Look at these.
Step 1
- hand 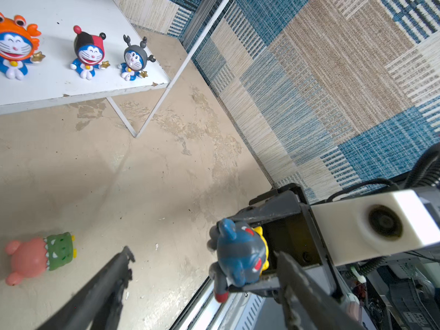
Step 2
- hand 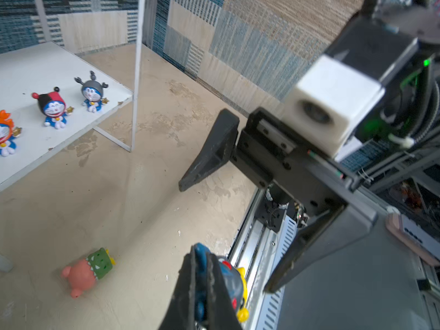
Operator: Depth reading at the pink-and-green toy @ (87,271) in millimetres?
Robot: 270
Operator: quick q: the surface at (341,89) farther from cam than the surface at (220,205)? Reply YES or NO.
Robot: NO.
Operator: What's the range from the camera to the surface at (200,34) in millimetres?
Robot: 710
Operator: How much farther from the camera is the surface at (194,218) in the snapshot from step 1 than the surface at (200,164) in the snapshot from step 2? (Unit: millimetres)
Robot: 267
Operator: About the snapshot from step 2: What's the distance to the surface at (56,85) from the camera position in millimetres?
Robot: 279
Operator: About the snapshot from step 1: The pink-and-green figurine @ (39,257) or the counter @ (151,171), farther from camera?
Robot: counter
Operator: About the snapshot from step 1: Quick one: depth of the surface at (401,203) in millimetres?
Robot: 131
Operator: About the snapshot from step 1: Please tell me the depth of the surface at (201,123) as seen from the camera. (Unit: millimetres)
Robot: 617
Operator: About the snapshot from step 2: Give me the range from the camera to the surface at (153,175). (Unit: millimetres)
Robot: 445
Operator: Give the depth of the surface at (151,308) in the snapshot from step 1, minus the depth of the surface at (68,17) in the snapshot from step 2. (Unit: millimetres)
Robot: -220
